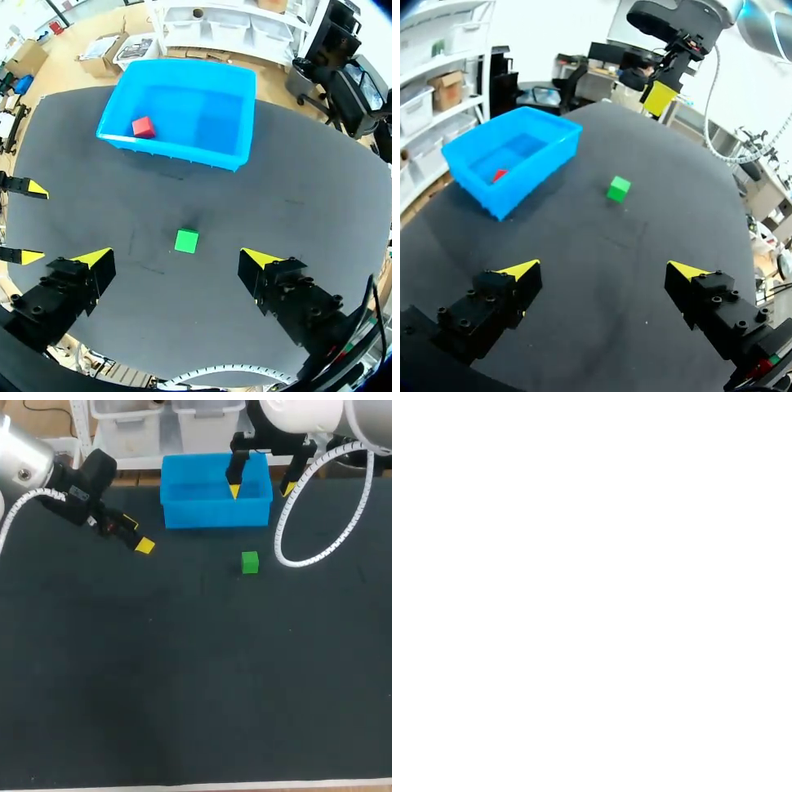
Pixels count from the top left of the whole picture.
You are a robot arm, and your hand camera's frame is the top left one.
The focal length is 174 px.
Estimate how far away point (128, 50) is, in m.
1.07
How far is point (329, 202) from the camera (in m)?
0.23
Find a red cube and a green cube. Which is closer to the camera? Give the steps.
Red cube: at (143, 125), depth ≈ 26.5 cm
Green cube: at (186, 240), depth ≈ 23.7 cm
Depths: 23.7 < 26.5
Answer: green cube
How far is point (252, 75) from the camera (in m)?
0.21
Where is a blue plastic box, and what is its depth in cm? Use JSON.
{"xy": [178, 150], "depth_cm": 21.3}
